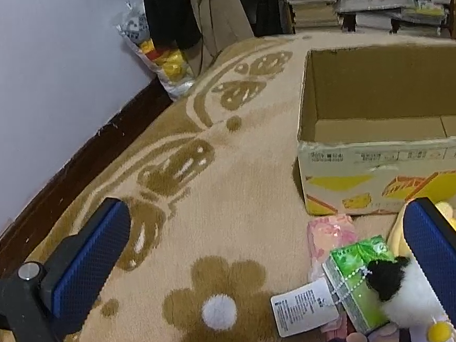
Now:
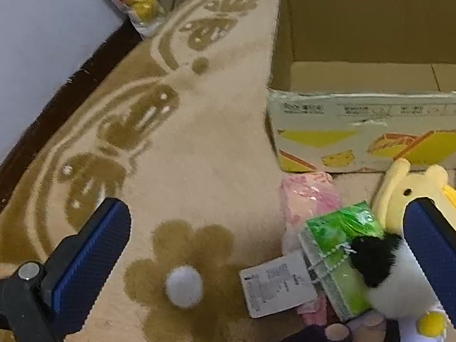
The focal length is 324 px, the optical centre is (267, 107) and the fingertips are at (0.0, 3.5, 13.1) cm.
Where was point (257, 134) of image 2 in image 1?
[286, 184]
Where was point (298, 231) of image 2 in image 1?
[322, 261]
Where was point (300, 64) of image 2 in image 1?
[324, 122]
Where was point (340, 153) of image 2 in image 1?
[359, 196]
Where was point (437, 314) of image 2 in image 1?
[444, 323]
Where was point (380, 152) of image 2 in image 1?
[393, 194]
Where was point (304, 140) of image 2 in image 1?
[328, 185]
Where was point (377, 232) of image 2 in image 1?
[390, 258]
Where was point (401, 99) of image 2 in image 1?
[408, 146]
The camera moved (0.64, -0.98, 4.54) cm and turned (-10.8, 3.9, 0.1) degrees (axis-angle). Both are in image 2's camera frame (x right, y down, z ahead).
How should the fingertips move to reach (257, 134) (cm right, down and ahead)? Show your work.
Same point in image 1: (286, 184)
Lens distortion: too large to triangulate
Depth by eye ~ 32.2 cm
Right of the camera = (x - centre x) * depth / focal length = (257 - 267) * 32.2 / 324 = -1.0 cm
Down from the camera = (y - centre y) * depth / focal length = (134 - 107) * 32.2 / 324 = 2.7 cm
From the fingertips = (right, down, depth) - fingertips = (-1.0, 2.7, 32.2) - (0.0, 3.5, 13.1) = (-1.0, -0.8, 19.1) cm
Between the fingers? no
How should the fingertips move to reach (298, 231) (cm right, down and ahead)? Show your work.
Same point in image 1: (322, 261)
Lens distortion: too large to triangulate
Depth by eye ~ 22.9 cm
Right of the camera ~ 2.3 cm
Down from the camera ~ 9.3 cm
From the fingertips = (right, down, depth) - fingertips = (2.3, 9.3, 22.9) - (0.0, 3.5, 13.1) = (2.3, 5.8, 9.8) cm
Between the fingers? no
